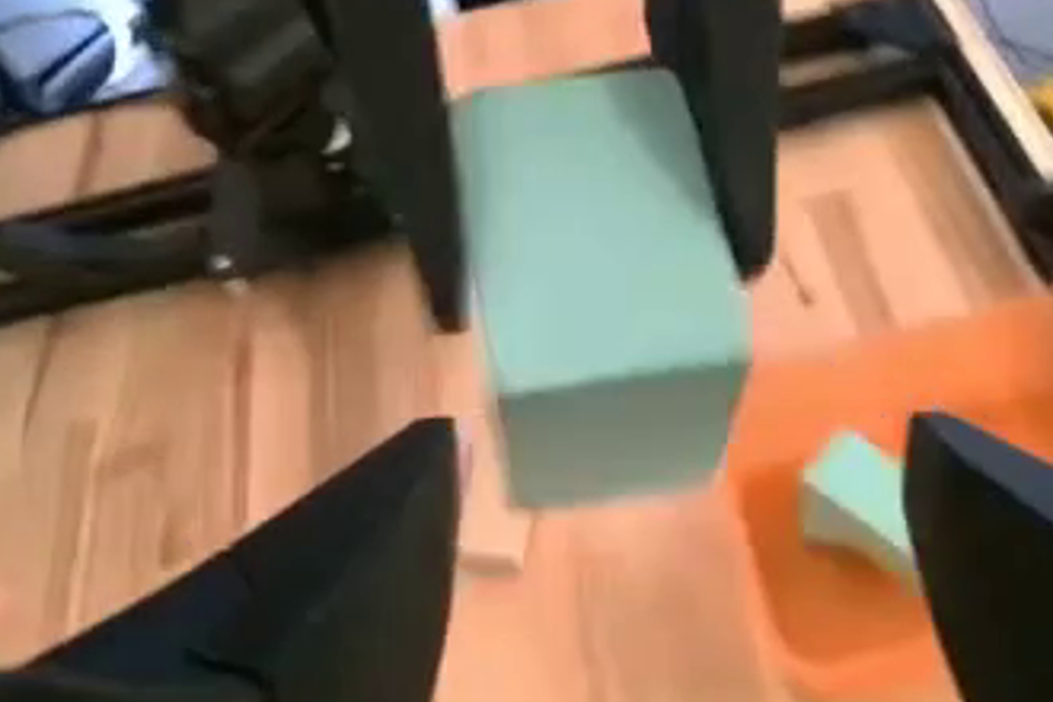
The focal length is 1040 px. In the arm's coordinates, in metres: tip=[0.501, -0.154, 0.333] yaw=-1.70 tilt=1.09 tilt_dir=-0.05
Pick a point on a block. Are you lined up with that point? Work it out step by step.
Block: pixel (591, 311)
Where the gripper would land if lowered vertically: below the picture
Gap right in the picture: about -0.011 m
Gap up in the picture: about 0.019 m
Picture right, in the arm's axes = (cos(yaw), sin(yaw)) = (cos(-1.70), sin(-1.70)) = (-0.129, -0.992)
Picture up, in the arm's axes = (-sin(yaw), cos(yaw)) = (0.992, -0.129)
Move = gap right * picture right + gap up * picture up = -0.011 * (-0.129, -0.992) + 0.019 * (0.992, -0.129) = (0.020, 0.008) m
New position = tip + move = (0.501, -0.154) + (0.020, 0.008) = (0.521, -0.146) m
Length of the move = sqrt(0.020^2 + 0.008^2) = 0.022 m
Lined up (within 0.02 m)? 0.022 >= 0.02, so no
